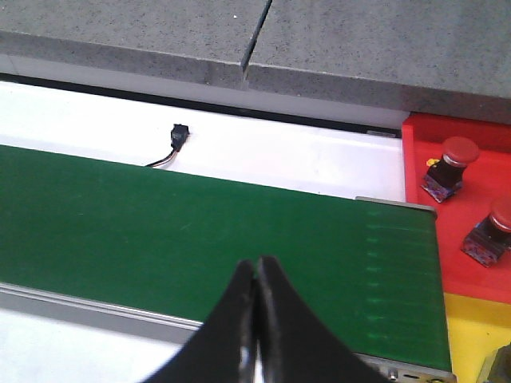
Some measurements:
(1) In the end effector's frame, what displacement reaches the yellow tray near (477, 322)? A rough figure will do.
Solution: 21 centimeters right, then 19 centimeters down, then 22 centimeters forward
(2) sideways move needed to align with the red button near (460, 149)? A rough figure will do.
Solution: 22 centimeters right
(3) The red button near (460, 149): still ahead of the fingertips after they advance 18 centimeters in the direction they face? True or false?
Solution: True
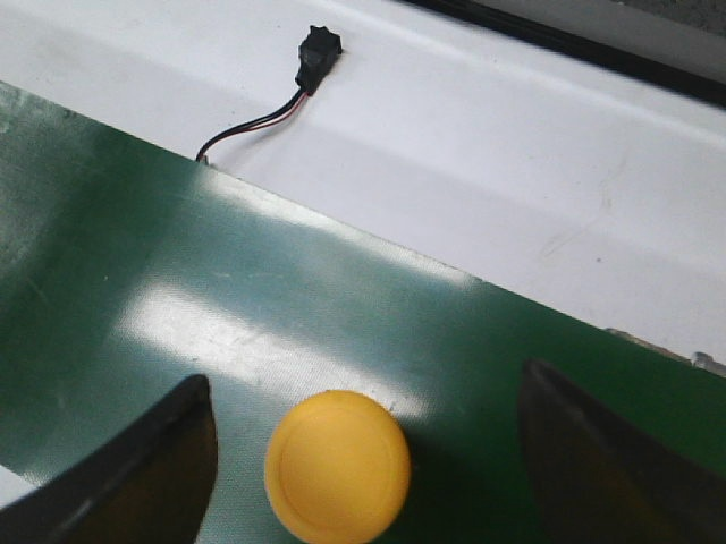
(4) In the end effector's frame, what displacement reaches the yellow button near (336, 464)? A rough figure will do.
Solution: 1 centimeter left, then 2 centimeters down, then 1 centimeter forward
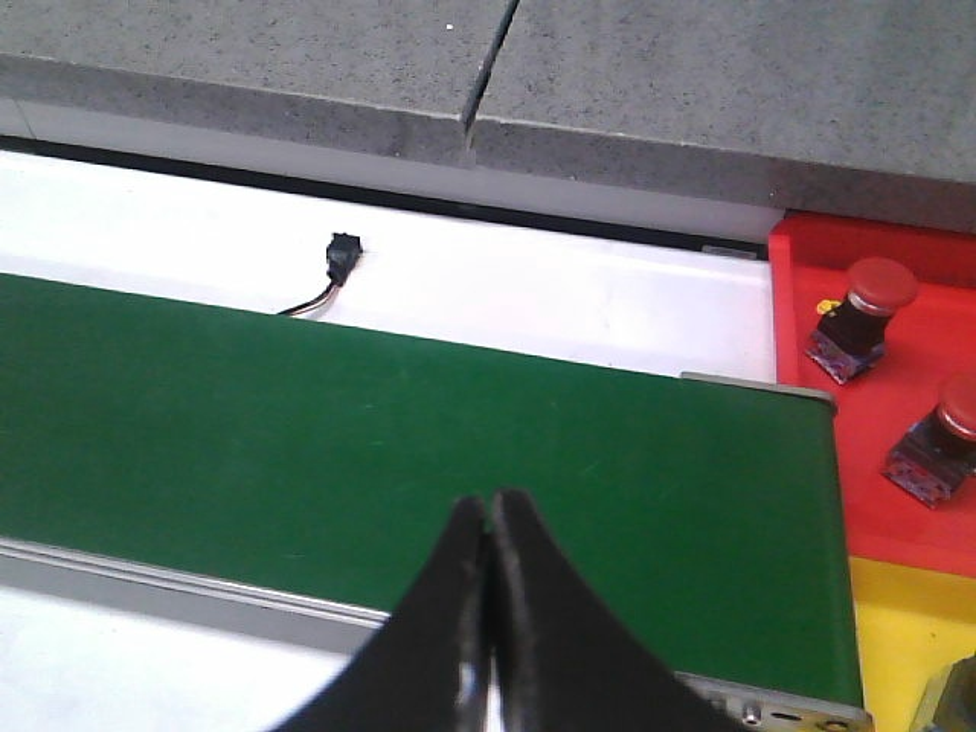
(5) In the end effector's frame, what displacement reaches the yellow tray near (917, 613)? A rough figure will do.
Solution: 21 centimeters right, then 19 centimeters down, then 22 centimeters forward
